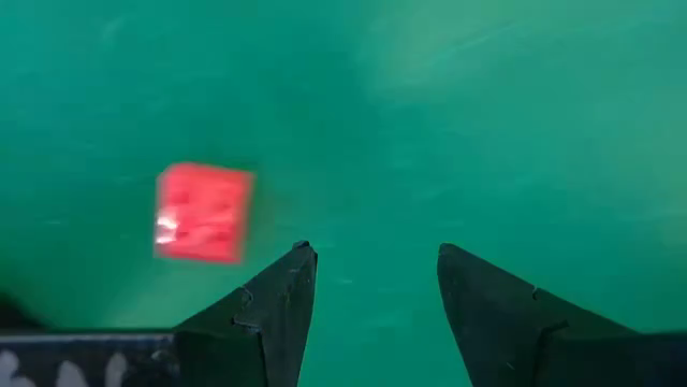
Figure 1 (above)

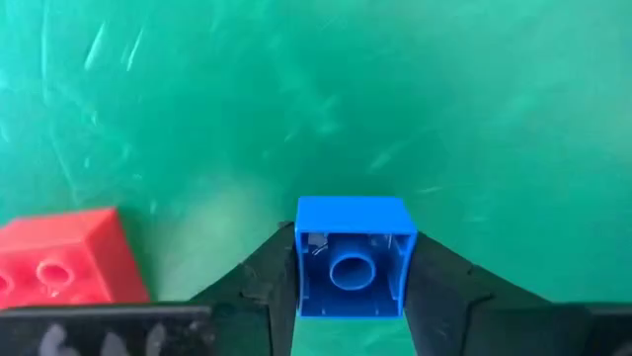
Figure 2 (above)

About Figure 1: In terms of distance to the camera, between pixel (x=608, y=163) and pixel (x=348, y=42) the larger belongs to pixel (x=608, y=163).
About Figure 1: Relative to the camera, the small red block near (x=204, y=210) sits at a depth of 163 millimeters.
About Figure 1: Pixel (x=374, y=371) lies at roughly 246 millimeters from the camera.
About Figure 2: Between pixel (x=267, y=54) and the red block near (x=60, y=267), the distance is 91 millimeters.
